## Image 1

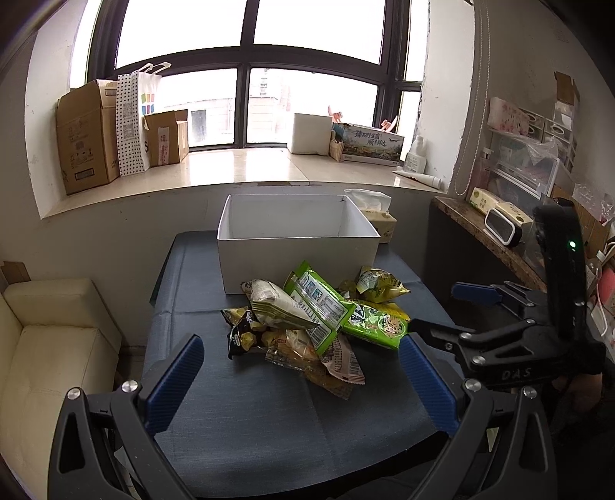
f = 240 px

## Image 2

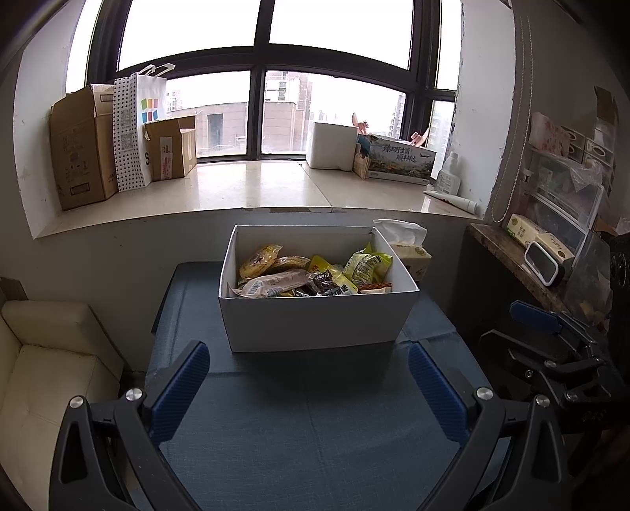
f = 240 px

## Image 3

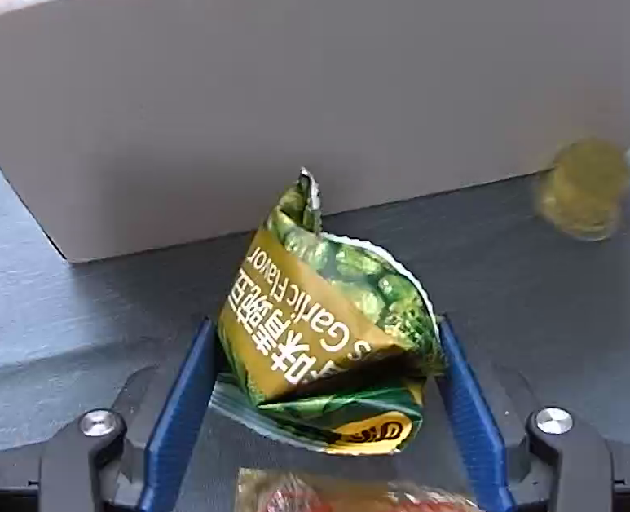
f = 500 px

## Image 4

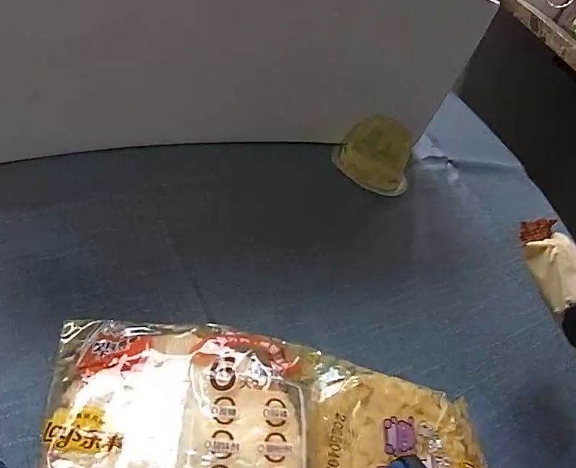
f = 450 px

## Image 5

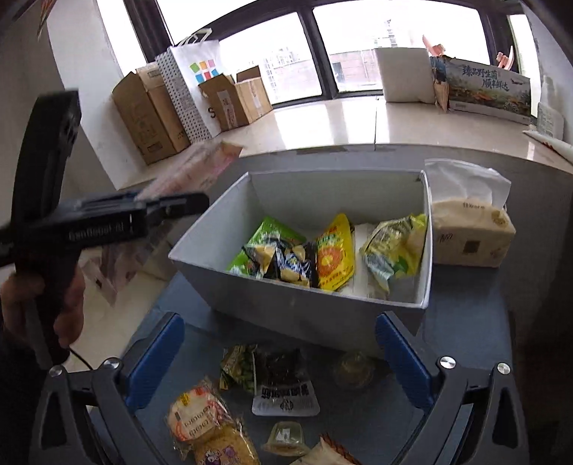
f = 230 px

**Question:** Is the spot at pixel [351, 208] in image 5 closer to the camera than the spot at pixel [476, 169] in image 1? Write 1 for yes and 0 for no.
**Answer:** 1

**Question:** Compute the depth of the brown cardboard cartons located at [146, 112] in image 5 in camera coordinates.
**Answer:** approximately 654 millimeters

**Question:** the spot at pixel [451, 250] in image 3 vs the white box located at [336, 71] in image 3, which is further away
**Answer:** the spot at pixel [451, 250] in image 3

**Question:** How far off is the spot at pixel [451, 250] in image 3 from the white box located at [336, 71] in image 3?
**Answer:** approximately 99 millimeters

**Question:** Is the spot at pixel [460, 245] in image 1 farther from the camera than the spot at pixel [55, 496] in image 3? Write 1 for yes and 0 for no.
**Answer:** 1

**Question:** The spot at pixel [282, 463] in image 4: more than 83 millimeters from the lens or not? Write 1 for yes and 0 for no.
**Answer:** 1

